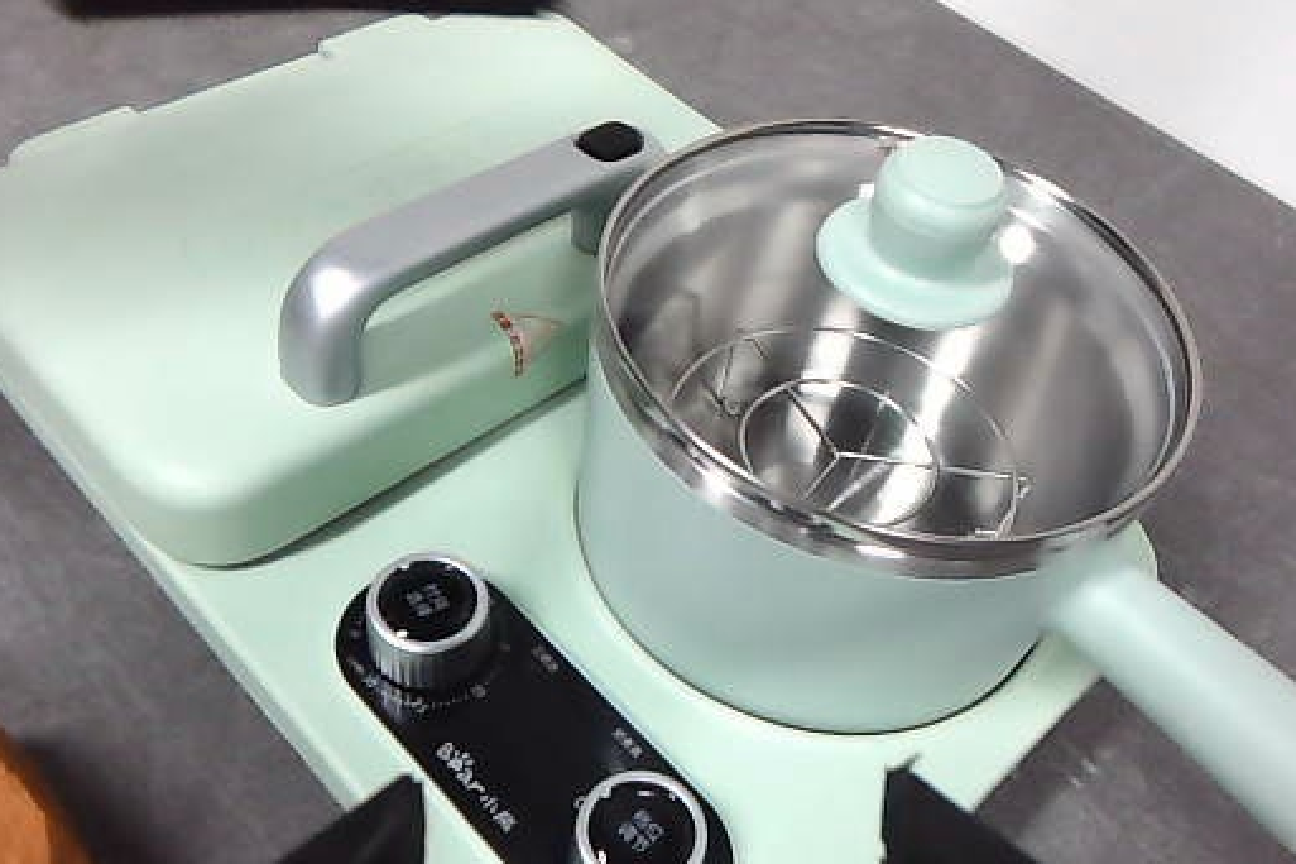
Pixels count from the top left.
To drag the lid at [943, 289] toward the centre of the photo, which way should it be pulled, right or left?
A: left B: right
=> A
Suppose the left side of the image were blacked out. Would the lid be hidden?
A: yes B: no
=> B
